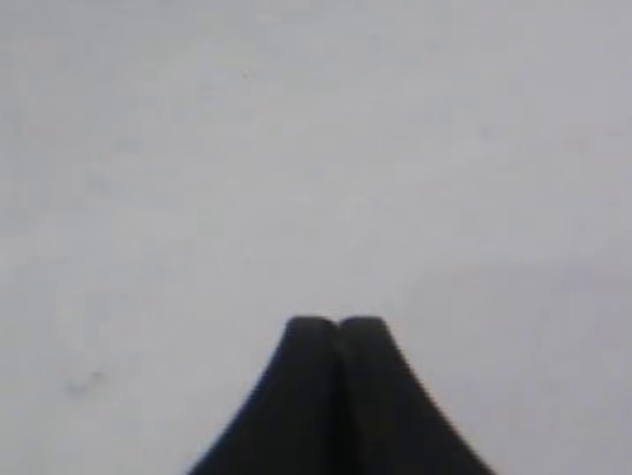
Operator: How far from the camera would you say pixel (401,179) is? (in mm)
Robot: 326 mm.
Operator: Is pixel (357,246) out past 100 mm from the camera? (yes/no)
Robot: Yes.
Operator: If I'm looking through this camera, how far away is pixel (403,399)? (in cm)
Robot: 9.5 cm.
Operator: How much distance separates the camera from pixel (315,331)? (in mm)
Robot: 112 mm.
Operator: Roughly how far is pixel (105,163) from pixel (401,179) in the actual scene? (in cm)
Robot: 11.7 cm.
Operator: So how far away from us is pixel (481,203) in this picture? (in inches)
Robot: 12.4 in.
